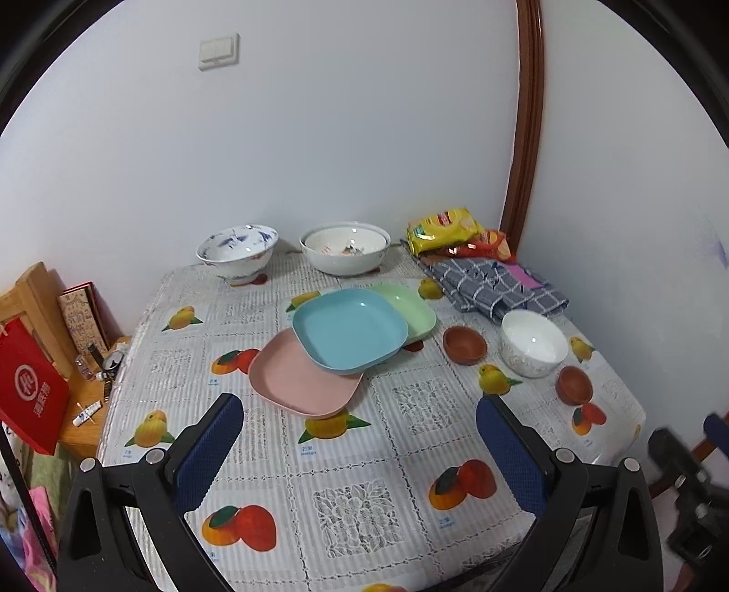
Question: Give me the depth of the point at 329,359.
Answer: 360mm

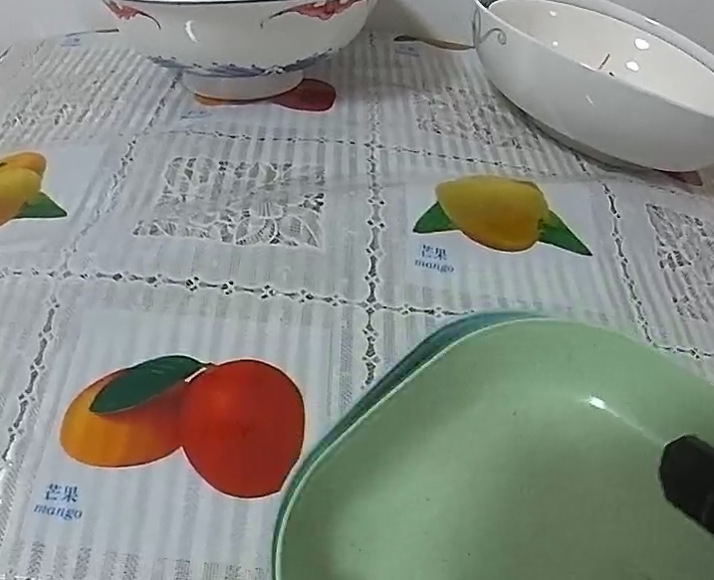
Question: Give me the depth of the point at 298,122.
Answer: 333mm

